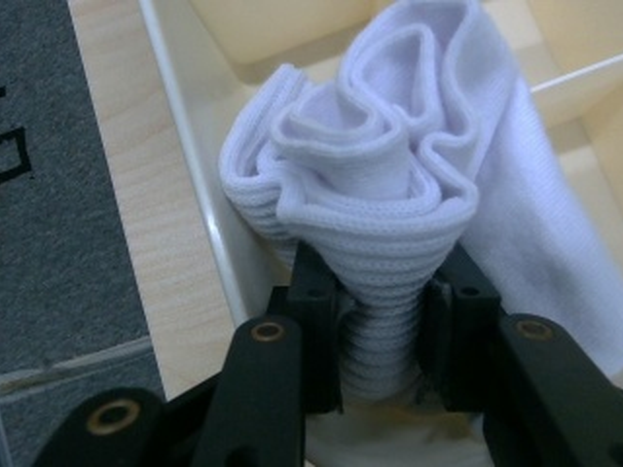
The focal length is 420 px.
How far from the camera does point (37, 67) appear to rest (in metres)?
0.924

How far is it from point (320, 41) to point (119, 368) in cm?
83.7

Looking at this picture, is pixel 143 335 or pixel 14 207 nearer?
pixel 143 335

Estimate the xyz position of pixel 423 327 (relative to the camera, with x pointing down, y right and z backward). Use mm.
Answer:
(19, 23, -83)

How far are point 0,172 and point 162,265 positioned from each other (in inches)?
37.68

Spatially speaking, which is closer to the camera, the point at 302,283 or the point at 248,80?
the point at 302,283

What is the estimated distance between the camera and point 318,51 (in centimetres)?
15.9

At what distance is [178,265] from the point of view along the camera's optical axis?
6.51 inches

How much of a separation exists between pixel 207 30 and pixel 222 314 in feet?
0.325

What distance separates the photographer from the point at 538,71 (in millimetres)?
147

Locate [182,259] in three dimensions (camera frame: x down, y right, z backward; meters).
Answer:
(0.010, -0.049, -0.165)

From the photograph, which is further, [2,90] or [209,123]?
[2,90]

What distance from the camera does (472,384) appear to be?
2.90 inches

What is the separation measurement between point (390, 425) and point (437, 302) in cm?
3.2

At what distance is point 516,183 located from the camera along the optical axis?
84mm

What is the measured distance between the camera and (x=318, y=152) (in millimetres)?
80

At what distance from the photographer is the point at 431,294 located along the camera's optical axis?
7.9cm

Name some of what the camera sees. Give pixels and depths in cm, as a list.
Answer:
- bunched white cloth (386, 195): 7.8 cm
- divider (608, 63): 10.0 cm
